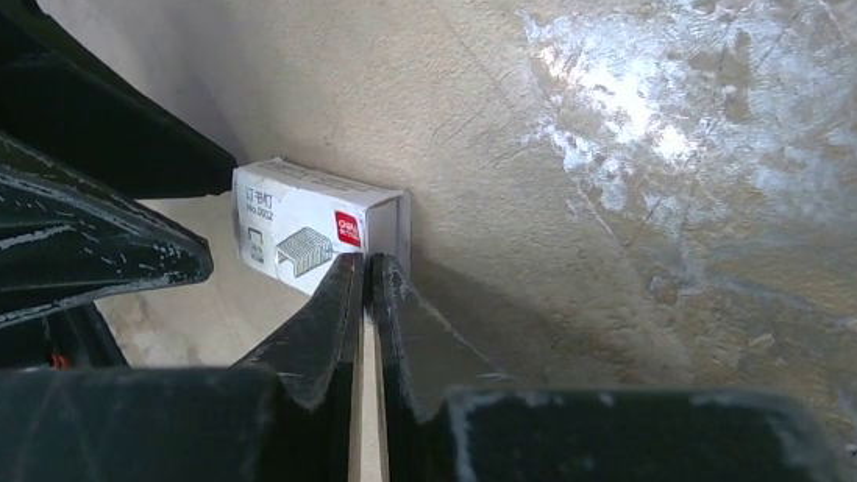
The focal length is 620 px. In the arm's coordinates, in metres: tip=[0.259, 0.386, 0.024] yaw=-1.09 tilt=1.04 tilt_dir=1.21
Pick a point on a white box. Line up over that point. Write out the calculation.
White box: pixel (298, 216)
Where the gripper would land: (405, 258)
Error right in the image ≈ -0.023 m
Error up in the image ≈ 0.010 m
Image right, in the arm's axes = (cos(yaw), sin(yaw)) = (cos(-1.09), sin(-1.09)) = (0.462, -0.887)
Image up, in the arm's axes = (-sin(yaw), cos(yaw)) = (0.887, 0.462)
Move = error right × image right + error up × image up = -0.023 × (0.462, -0.887) + 0.010 × (0.887, 0.462) = (-0.002, 0.025) m
Goal = tip + move = (0.259, 0.386) + (-0.002, 0.025) = (0.257, 0.411) m
Length of the move = √((-0.002)² + 0.025²) = 0.025 m
Lined up already (within 0.02 m)? 0.025 ≥ 0.02, so no
